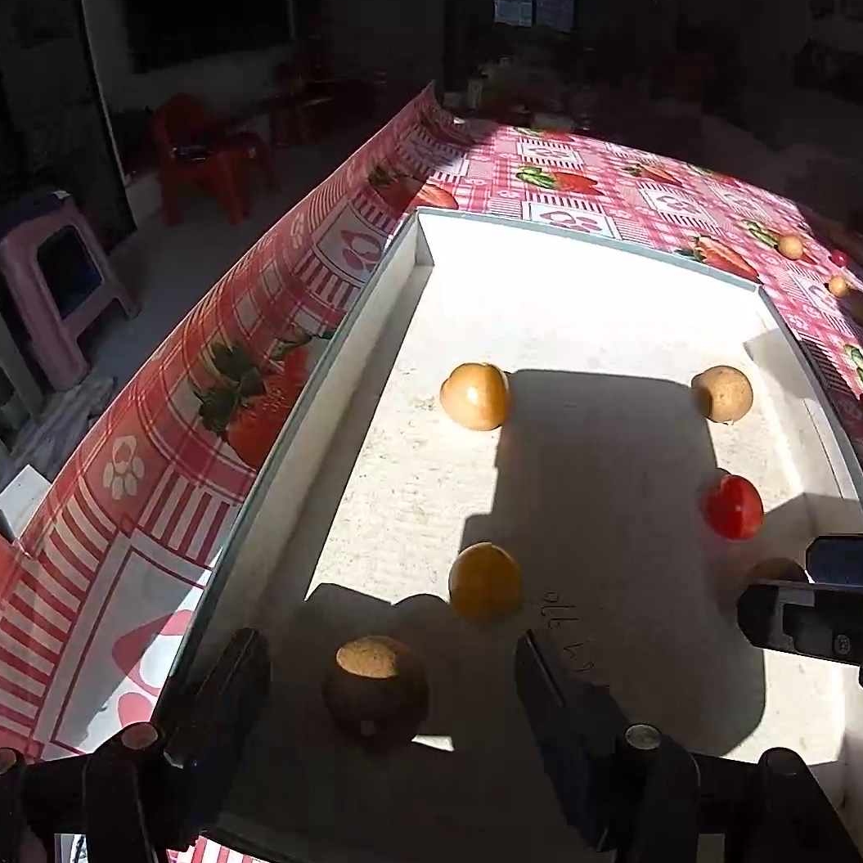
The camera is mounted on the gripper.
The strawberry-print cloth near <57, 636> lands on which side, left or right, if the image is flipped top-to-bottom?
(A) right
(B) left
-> (B)
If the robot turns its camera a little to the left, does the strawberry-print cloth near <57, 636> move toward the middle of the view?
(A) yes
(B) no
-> (A)
